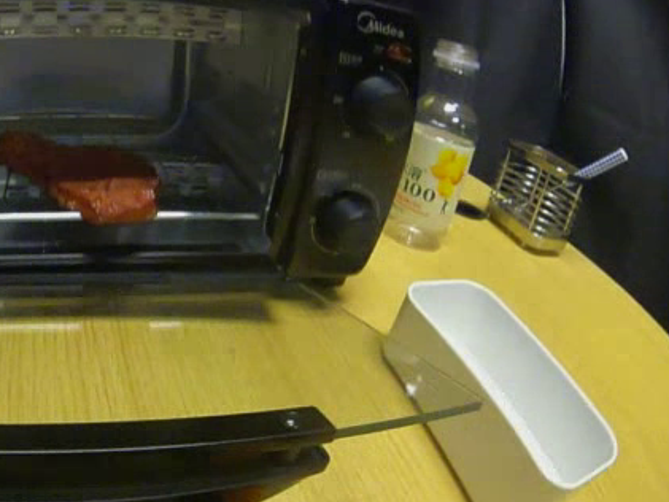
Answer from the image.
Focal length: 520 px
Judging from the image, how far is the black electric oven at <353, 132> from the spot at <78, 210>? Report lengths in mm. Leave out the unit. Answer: 139
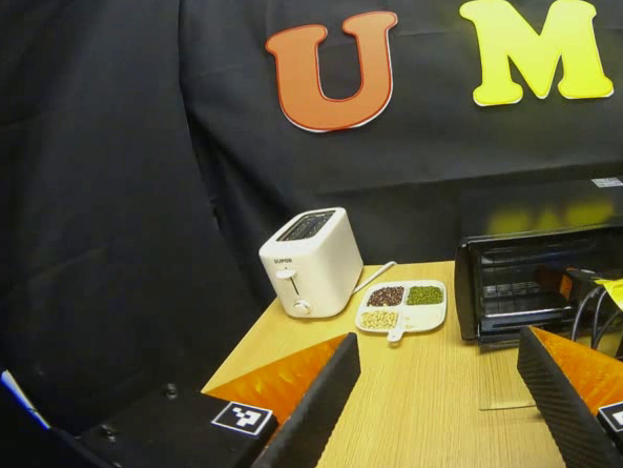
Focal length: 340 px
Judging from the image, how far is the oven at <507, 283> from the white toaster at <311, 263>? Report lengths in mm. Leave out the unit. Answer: 302
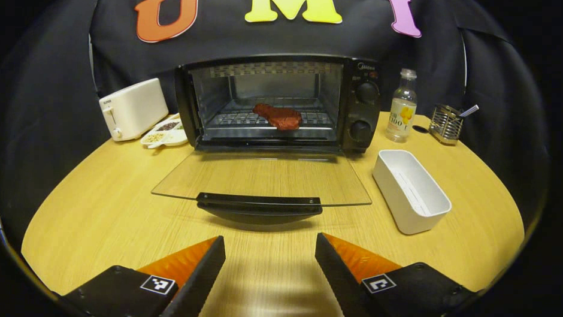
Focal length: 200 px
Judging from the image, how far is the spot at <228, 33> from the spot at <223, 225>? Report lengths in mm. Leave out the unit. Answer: 622
